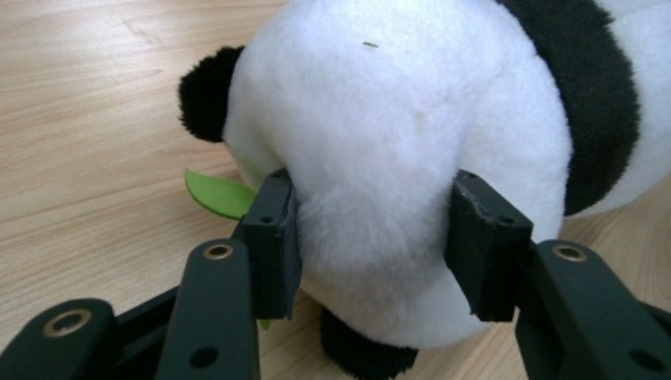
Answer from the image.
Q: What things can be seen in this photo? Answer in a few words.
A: Plush toy, gripper, green leaf shape, wooden surface
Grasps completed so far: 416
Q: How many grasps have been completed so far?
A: So far, 416 grasps have been completed.
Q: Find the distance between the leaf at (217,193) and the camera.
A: about 15.5 cm
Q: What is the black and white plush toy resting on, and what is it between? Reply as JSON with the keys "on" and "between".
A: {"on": "light wooden surface", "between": "black gripper jaws"}
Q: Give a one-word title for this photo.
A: Panda
